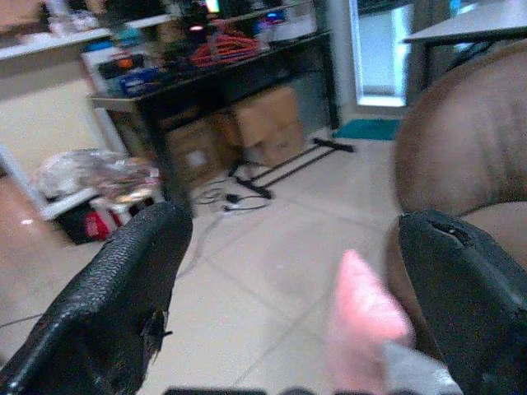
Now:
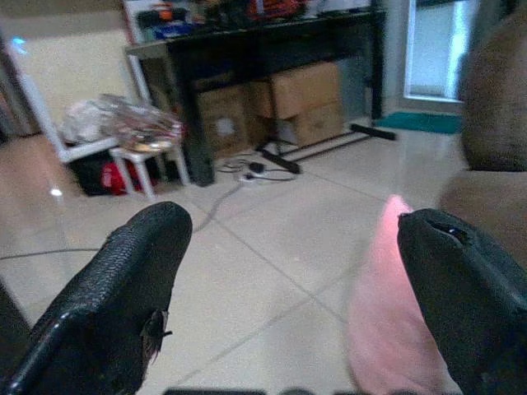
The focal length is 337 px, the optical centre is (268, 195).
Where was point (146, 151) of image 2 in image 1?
[127, 201]
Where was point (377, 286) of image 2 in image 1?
[345, 330]
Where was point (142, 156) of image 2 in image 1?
[124, 207]
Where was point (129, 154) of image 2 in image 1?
[111, 205]
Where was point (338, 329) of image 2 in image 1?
[322, 352]
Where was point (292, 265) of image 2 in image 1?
[277, 295]
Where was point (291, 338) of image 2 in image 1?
[284, 366]
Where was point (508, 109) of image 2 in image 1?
[426, 176]
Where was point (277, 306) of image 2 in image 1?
[269, 337]
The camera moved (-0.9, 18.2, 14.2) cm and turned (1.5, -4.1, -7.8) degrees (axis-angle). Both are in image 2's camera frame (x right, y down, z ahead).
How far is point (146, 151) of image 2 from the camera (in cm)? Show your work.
In image 1: (127, 201)
Lens distortion: small
With the camera's turn undone = (127, 201) rotated by (-1.5, 4.1, 7.8) degrees = (154, 192)
Shift in y = 192 − 151 = 41 px
Pixels from centre = 192 − 195 = -3 px
Depth = (focal length × move down − pixels from centre × move ahead) / shift = (337 × 18.2 − (-3) × 14.2) / 41 = (6133.4 − (-42.6)) / 41 = 6176 / 41 = 150.6 cm
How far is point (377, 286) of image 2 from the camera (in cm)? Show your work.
In image 1: (345, 330)
Lens distortion: small
With the camera's turn undone = (345, 330) rotated by (-1.5, 4.1, 7.8) degrees = (351, 354)
Shift in y = 354 − 286 = 68 px
Pixels from centre = 354 − 195 = 159 px
Depth = (focal length × move down − pixels from centre × move ahead) / shift = (337 × 18.2 − 159 × 14.2) / 68 = (6133.4 − 2257.8) / 68 = 3875.6 / 68 = 57.0 cm
